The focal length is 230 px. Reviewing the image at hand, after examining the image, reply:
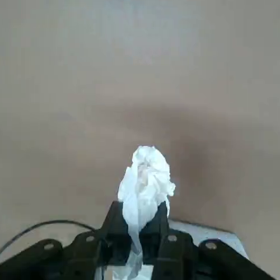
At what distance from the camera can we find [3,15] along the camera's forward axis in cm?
31.6

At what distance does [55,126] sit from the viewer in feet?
1.165

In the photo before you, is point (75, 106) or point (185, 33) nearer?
point (185, 33)

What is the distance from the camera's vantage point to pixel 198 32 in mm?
295

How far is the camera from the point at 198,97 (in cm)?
31.9

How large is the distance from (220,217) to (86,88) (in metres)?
0.300

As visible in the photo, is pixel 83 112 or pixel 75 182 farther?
pixel 75 182

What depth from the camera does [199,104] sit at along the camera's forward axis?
32.2 cm

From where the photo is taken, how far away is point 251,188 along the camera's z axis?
351mm

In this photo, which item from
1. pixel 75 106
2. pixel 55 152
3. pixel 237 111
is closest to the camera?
pixel 237 111

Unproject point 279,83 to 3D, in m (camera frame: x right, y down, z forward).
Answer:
(0.194, -0.079, 0.301)

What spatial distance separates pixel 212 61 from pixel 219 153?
13.5cm

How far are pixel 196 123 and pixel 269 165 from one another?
0.439ft

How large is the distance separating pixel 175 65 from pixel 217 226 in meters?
0.274

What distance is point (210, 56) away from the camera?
0.302 metres

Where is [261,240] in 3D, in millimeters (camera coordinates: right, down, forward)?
(213, 176, 378)

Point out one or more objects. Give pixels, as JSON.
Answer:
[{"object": "used tissue", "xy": [144, 182]}]

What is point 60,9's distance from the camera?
306 millimetres
